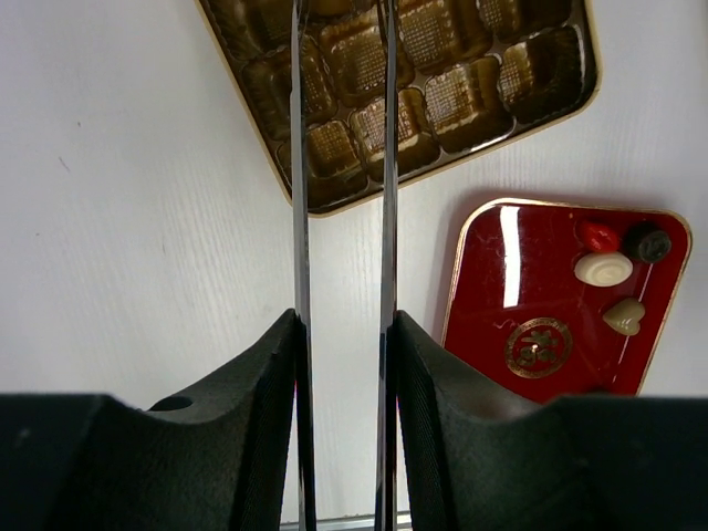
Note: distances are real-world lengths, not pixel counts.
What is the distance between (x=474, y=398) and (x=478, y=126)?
20.3 centimetres

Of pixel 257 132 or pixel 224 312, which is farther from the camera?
pixel 224 312

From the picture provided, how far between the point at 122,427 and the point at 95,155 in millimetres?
295

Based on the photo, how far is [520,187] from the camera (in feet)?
0.97

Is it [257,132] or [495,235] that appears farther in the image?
[495,235]

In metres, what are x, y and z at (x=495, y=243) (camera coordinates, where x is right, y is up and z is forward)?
(0.100, 0.017, 0.309)

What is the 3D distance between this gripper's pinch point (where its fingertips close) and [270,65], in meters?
0.15

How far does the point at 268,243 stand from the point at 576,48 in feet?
0.71

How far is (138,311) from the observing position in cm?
31.7

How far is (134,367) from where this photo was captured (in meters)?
0.33

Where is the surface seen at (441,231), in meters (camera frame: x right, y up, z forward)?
(0.061, 0.025, 0.306)

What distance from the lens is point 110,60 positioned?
25.8 centimetres

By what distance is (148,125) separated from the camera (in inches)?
10.71

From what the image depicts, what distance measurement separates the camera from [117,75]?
26.2 centimetres

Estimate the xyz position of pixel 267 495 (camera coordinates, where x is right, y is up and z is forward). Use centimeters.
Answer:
(-1.7, -4.3, 8.1)

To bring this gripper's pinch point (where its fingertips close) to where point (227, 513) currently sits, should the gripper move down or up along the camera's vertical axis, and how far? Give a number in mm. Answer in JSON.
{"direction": "down", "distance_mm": 19}

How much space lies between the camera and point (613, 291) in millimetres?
326

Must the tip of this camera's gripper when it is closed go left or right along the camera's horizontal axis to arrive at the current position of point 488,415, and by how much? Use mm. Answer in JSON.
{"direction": "right", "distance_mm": 23}

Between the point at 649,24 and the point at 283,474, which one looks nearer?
the point at 283,474

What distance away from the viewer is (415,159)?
9.66 inches

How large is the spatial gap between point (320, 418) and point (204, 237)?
17.4 cm

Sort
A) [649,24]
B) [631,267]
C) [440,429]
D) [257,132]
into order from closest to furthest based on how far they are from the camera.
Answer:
[440,429]
[257,132]
[649,24]
[631,267]

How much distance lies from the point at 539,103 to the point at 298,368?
0.22m

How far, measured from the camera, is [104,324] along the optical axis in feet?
1.05

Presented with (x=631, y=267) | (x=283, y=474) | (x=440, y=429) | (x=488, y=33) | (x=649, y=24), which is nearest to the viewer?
(x=440, y=429)

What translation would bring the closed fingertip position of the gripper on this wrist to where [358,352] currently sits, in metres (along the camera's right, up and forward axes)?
(0.006, -0.047, 0.188)

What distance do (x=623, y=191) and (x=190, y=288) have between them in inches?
12.36
